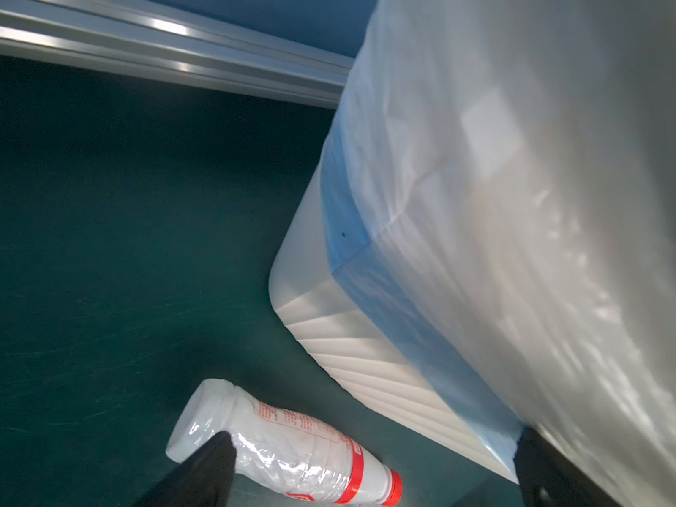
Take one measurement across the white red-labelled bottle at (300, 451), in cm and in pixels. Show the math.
Actual size ≈ 20.3 cm
Edges: (180, 414), (401, 483)
Size in the image = √((401 − 180)² + (483 − 414)²) = 232 px
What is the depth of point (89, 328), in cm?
20.5
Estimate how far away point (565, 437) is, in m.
0.080
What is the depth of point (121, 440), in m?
0.203
